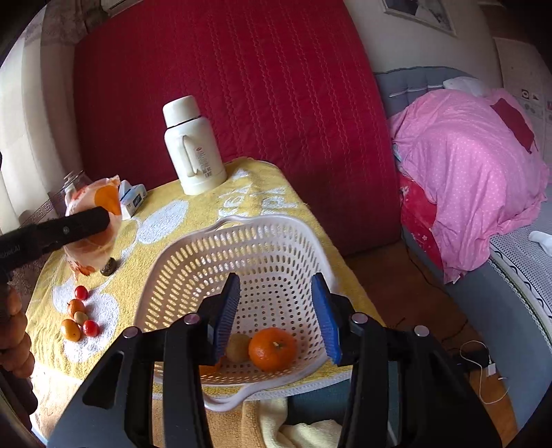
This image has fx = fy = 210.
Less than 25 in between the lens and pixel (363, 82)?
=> No.
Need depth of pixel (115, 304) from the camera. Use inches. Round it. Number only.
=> 10
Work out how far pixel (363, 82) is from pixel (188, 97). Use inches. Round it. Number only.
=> 37
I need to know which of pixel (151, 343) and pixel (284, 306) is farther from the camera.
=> pixel (284, 306)
